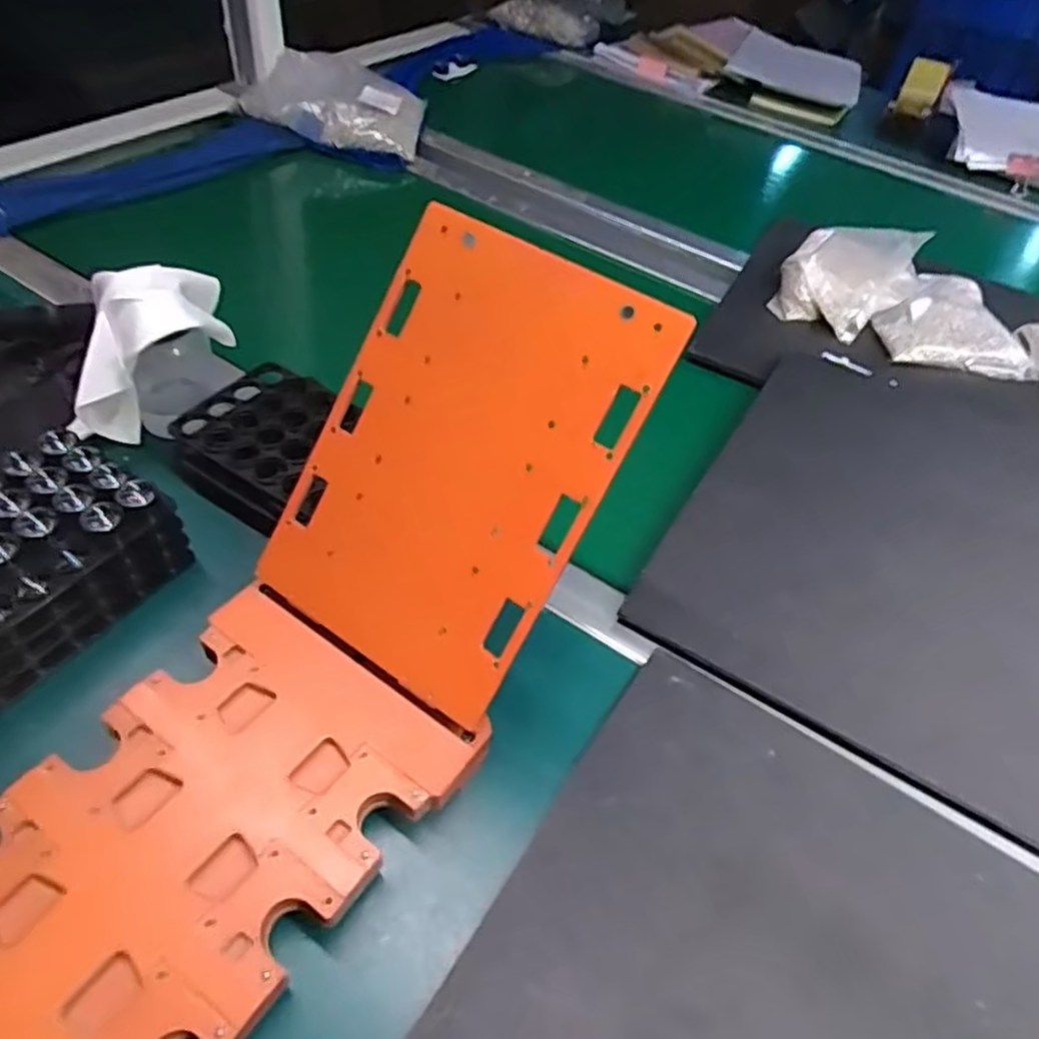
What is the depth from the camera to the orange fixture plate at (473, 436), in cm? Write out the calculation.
Edge pixels: (564, 258), (363, 659)
Real size parallel to the image plane: about 23.7 cm
Size in pixels = sqrt((564 - 363)^2 + (659 - 258)^2) = 449 px
Focal length: about 720 px
Distance = focal length * real size / size in pixels = 720 * 23.7 / 449 = 38.0 cm
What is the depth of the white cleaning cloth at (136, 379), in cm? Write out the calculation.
Edge pixels: (136, 266), (136, 445)
Real size parallel to the image plane: about 12.6 cm
Size in pixels = 445 - 266 = 179 px
Distance = focal length * real size / size in pixels = 720 * 12.6 / 179 = 50.7 cm
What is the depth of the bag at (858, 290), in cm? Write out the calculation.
Edge pixels: (767, 307), (933, 233)
Real size parallel to the image plane: about 19.2 cm
Size in pixels = sqrt((933 - 767)^2 + (307 - 233)^2) = 182 px
Distance = focal length * real size / size in pixels = 720 * 19.2 / 182 = 76.0 cm
